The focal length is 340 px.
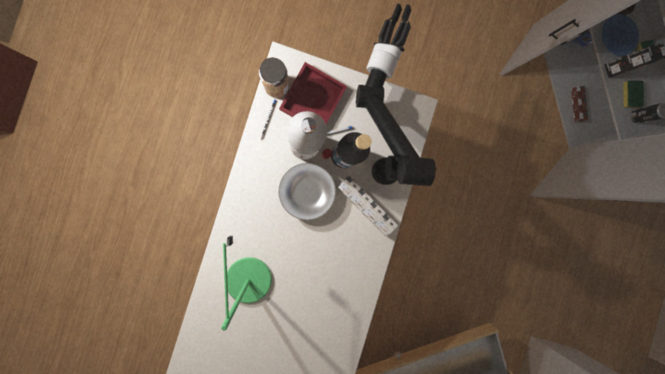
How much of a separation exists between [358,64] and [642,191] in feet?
4.14

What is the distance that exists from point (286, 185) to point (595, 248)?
5.926 ft

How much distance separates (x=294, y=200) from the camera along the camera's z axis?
96.7 centimetres

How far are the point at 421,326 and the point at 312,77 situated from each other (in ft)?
4.48

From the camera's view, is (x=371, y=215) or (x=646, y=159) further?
(x=646, y=159)

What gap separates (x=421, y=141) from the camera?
1013 mm

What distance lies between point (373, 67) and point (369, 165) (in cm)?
27.3

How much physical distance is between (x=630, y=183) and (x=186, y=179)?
185.6 centimetres

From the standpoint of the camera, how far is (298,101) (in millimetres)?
971

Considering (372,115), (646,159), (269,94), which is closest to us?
(372,115)

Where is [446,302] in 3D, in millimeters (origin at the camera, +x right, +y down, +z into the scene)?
(584, 592, 1734)

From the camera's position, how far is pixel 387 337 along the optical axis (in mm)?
1701

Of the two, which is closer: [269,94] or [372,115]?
[372,115]

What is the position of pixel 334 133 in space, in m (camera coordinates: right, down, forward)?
(0.005, -0.156, 0.979)

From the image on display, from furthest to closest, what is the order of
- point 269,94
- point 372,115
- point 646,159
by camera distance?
point 646,159 > point 269,94 > point 372,115

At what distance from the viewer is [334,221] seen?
0.98m

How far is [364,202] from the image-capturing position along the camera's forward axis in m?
0.96

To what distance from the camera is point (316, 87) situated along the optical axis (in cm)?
97.7

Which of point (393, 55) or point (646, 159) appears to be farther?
point (646, 159)

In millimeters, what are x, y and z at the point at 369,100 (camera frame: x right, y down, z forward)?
(95, -223, 873)

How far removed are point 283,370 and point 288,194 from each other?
50.7 cm

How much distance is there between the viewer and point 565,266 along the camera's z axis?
1.80 metres

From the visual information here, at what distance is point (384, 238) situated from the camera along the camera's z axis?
1001 mm
